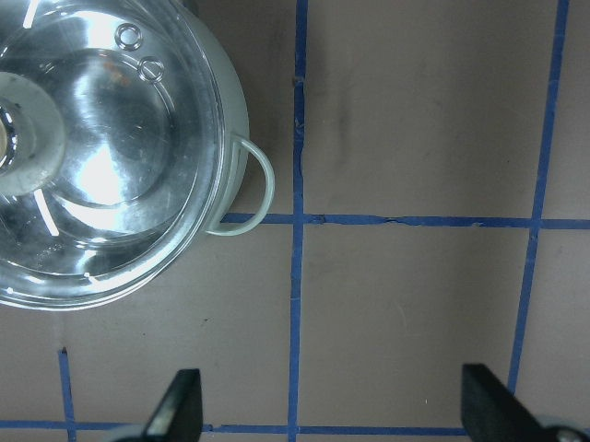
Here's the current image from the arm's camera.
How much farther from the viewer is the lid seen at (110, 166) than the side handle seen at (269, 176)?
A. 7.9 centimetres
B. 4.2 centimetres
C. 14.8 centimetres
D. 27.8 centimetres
A.
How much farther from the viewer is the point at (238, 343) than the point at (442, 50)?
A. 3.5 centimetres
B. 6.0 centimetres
B.
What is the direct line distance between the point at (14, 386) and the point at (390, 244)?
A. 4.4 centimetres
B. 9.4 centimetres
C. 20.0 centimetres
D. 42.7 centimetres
D.
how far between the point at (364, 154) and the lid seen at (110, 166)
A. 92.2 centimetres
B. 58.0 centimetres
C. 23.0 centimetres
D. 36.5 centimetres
C.
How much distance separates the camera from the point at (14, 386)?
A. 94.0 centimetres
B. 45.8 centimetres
B.
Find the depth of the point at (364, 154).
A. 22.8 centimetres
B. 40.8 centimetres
B.
